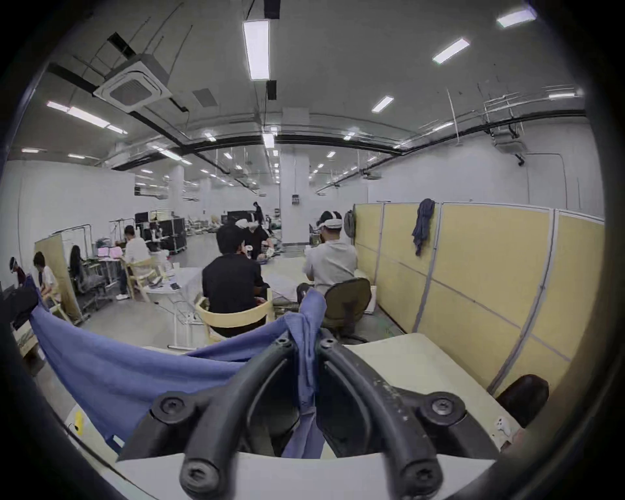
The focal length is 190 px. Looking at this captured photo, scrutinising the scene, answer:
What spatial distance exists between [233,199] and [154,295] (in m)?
5.107

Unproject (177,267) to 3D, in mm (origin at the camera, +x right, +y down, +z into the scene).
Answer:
(-1484, 183, 1674)

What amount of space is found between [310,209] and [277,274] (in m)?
4.618

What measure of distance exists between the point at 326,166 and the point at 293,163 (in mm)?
1714

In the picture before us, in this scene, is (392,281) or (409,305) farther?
(392,281)

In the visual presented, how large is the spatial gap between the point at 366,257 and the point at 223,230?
2.120 m

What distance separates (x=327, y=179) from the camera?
7243 mm

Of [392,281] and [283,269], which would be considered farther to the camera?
[283,269]

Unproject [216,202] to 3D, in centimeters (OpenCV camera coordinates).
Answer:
(-384.0, -191.6, 656.4)

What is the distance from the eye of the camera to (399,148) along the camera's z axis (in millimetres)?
5994

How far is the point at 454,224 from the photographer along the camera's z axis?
1156 mm

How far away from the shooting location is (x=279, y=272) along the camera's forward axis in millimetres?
2384

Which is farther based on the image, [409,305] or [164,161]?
[164,161]

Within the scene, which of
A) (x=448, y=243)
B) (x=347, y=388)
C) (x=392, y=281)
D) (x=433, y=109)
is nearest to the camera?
(x=347, y=388)

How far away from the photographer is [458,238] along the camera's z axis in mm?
1124

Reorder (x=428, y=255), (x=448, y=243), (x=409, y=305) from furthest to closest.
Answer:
(x=409, y=305) > (x=428, y=255) > (x=448, y=243)

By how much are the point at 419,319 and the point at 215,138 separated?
700.0cm

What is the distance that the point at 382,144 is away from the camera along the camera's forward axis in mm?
6158

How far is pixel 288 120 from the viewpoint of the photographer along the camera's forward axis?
546.1 centimetres

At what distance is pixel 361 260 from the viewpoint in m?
2.920

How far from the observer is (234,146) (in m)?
5.130

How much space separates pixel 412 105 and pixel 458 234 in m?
6.156

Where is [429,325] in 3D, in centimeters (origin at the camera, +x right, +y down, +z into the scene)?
(105.2, 67.4, 136.8)
